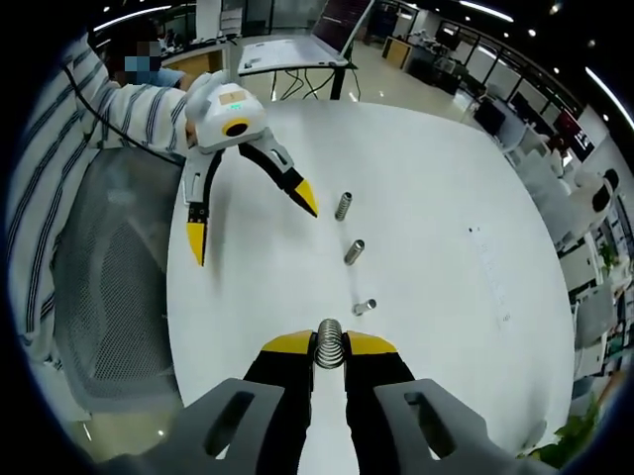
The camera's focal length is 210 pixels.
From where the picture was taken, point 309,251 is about 306 millimetres away.
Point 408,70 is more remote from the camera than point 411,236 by 2834 millimetres.
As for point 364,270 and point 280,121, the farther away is point 280,121.
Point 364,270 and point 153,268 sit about 343 millimetres from each other.
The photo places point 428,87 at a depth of 3107 millimetres.
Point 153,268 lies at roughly 257 millimetres from the camera.
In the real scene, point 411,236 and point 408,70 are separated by 4980 millimetres, point to point.
